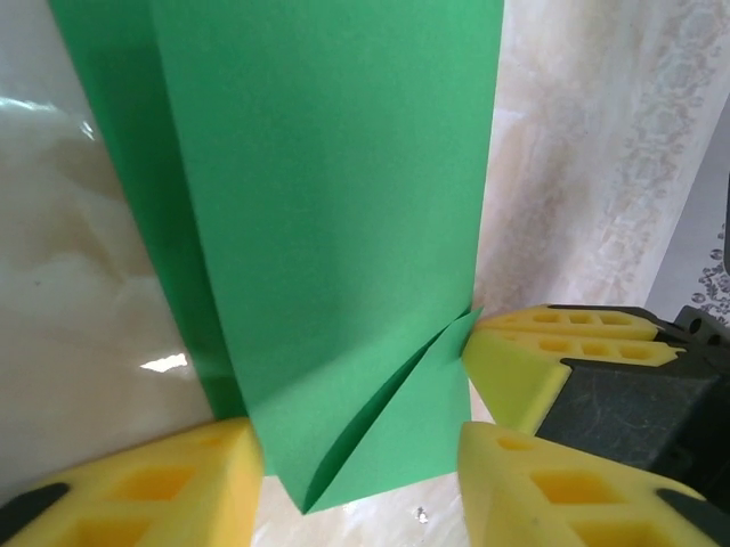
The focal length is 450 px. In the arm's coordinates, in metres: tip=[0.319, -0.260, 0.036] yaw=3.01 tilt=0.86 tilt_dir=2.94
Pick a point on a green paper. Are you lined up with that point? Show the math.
Green paper: pixel (107, 33)
Going straight down, the gripper lands at: (304, 401)
Gap right in the picture ≈ -0.023 m
Gap up in the picture ≈ 0.075 m
Picture right, in the arm's axes = (cos(yaw), sin(yaw)) = (cos(3.01), sin(3.01)) = (-0.991, 0.131)
Picture up, in the arm's axes = (-sin(yaw), cos(yaw)) = (-0.131, -0.991)
Move = gap right × picture right + gap up × picture up = -0.023 × (-0.991, 0.131) + 0.075 × (-0.131, -0.991) = (0.013, -0.077) m
New position = tip + move = (0.319, -0.260) + (0.013, -0.077) = (0.332, -0.337) m
Length of the move = √(0.013² + (-0.077)²) = 0.078 m
Lined up (within 0.02 m)? 0.078 ≥ 0.02, so no
